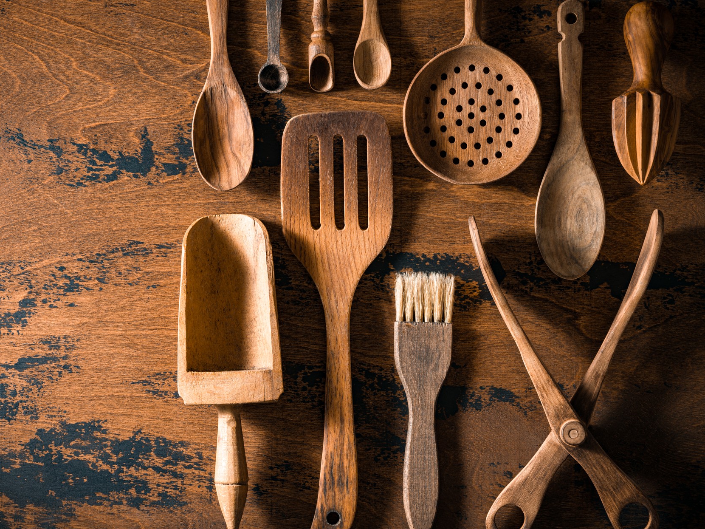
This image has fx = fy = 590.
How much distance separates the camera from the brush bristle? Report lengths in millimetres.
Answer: 420 mm
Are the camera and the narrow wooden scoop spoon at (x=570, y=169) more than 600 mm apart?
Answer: no
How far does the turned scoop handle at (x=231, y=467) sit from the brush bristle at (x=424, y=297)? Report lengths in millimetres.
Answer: 179 mm
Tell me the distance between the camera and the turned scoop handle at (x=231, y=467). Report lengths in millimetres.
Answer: 397 mm
